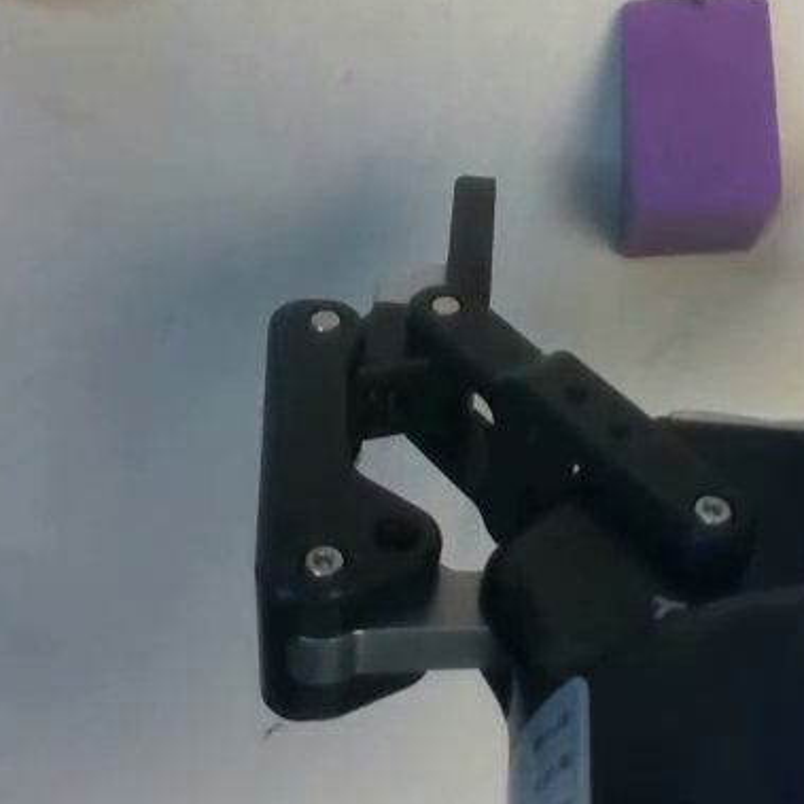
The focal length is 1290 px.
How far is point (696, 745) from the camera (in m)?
0.109
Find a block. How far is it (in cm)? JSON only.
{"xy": [696, 124], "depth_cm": 24.8}
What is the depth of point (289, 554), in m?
0.141
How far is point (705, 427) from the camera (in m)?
0.155
